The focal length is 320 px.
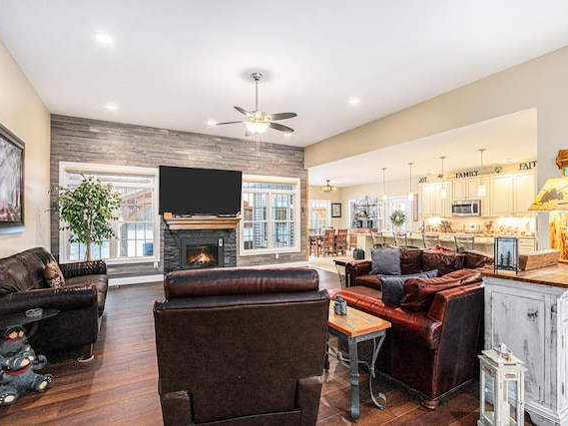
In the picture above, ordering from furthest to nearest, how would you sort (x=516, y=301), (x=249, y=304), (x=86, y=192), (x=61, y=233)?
(x=61, y=233) > (x=86, y=192) > (x=516, y=301) > (x=249, y=304)

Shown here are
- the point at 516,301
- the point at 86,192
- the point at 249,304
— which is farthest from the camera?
the point at 86,192

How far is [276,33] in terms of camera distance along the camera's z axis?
10.4 ft

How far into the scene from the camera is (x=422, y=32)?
122 inches

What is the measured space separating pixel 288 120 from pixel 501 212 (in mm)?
6025

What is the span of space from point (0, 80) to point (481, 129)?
19.8 ft

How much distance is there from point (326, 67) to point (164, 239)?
4.74 m

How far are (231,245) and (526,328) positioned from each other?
5.89 metres

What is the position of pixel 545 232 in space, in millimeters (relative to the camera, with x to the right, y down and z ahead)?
(2942, 225, 3493)

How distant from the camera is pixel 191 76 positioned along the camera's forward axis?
415 centimetres

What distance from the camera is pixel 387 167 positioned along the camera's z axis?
8.51 metres

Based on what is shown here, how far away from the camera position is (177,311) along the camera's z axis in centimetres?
146

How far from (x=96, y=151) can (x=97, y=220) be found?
1.79 metres

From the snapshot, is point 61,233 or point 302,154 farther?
point 302,154

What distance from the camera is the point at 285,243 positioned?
8.27 m

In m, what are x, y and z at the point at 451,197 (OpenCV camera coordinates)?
(4.90, -0.47, 9.12)

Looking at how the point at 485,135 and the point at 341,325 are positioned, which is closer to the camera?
the point at 341,325

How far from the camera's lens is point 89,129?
239 inches

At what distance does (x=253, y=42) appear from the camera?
131 inches

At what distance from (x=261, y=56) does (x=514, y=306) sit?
341cm

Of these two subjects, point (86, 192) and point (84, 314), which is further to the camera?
point (86, 192)

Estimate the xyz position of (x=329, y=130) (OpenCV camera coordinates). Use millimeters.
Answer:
(976, -1757, 6667)

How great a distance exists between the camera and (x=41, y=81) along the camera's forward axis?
439cm
